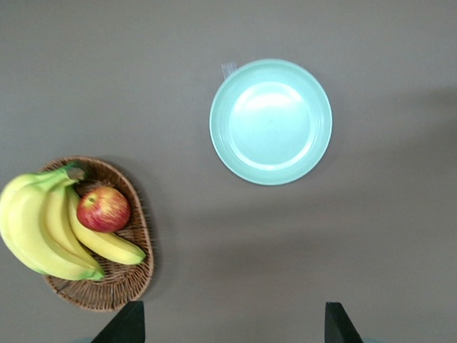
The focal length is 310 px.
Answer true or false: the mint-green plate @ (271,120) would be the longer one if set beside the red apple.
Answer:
true
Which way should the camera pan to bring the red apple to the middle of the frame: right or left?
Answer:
left
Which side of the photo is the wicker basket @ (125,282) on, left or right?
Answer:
left
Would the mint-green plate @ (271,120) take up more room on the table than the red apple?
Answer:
yes
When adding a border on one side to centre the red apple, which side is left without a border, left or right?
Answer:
right
